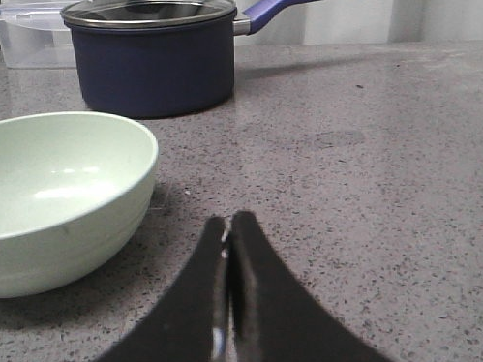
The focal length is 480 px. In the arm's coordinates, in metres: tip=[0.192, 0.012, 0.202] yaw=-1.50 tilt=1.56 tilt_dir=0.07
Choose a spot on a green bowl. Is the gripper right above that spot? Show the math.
Green bowl: at (31, 195)
Where the gripper would land: below the picture
Offset right in the picture ≈ -0.132 m
Offset up in the picture ≈ 0.166 m
Picture right, in the arm's axes = (cos(yaw), sin(yaw)) = (cos(-1.50), sin(-1.50)) = (0.071, -0.997)
Picture up, in the arm's axes = (-sin(yaw), cos(yaw)) = (0.997, 0.071)
Move = offset right · picture right + offset up · picture up = -0.132 · (0.071, -0.997) + 0.166 · (0.997, 0.071) = (0.156, 0.143) m
Target = tip + move = (0.192, 0.012) + (0.156, 0.143) = (0.348, 0.155) m
Distance to move = √(0.156² + 0.143²) = 0.212 m
Lined up (within 0.02 m)? 0.212 ≥ 0.02, so no
